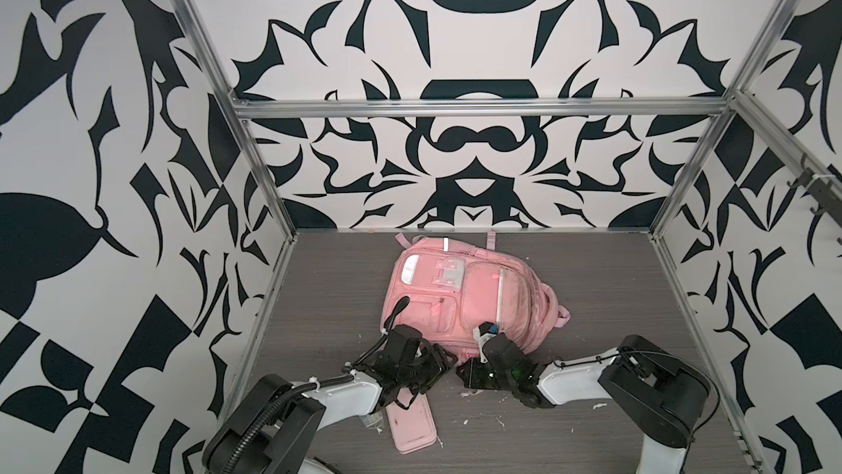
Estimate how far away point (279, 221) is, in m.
1.211
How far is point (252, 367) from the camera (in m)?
0.975
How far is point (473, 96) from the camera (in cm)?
95.4
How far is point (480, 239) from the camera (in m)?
1.208
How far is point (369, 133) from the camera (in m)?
1.030
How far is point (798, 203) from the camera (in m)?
0.785
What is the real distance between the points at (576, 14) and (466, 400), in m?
0.871
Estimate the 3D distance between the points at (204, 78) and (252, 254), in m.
0.439
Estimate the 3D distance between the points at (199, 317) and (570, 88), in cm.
100.7
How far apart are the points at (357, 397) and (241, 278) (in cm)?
61.3
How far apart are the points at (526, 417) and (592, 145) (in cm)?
73.2
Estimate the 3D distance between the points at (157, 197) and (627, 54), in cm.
102.7
